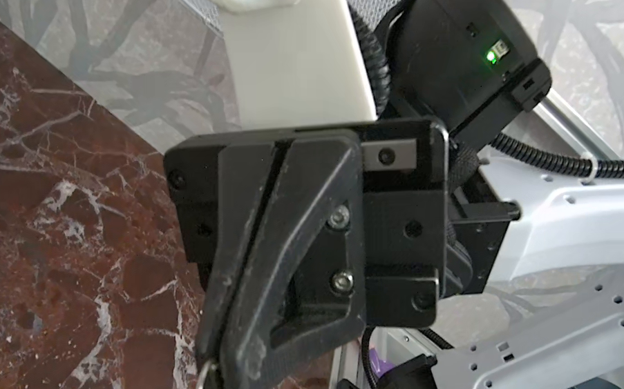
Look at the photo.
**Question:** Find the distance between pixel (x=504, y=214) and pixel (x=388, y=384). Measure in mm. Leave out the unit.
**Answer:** 246

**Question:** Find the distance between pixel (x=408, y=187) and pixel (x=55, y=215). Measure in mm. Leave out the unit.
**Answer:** 420

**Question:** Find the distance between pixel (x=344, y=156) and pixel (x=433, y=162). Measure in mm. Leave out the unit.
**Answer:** 38

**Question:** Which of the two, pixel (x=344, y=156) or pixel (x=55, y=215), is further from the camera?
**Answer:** pixel (x=55, y=215)

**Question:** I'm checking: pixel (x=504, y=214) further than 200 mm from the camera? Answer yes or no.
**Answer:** Yes

